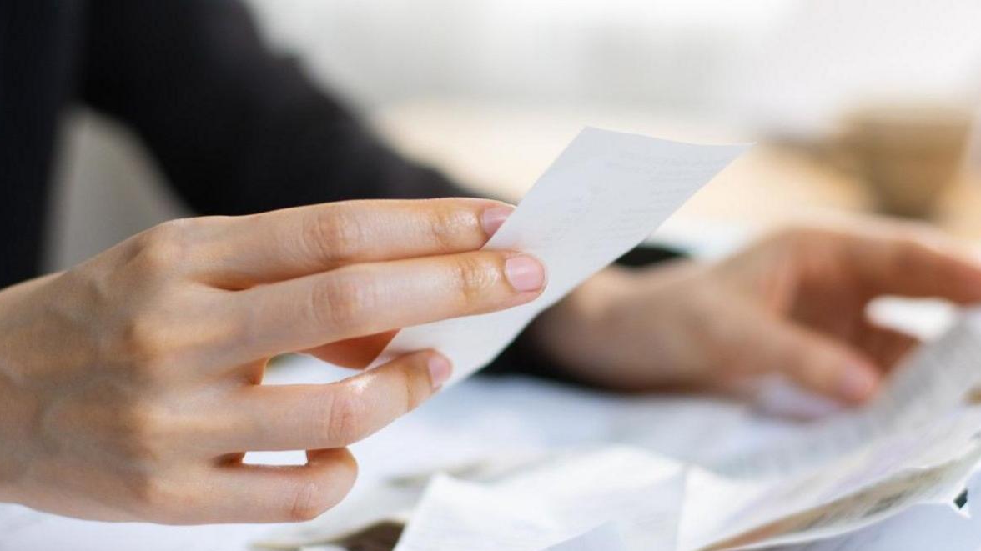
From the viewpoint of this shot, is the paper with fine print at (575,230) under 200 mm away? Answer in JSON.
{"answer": false}
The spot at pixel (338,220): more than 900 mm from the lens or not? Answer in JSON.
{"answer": false}
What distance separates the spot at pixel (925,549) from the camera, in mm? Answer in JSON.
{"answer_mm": 562}
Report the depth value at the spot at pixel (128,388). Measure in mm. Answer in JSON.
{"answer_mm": 528}
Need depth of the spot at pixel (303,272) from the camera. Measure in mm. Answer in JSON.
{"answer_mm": 540}
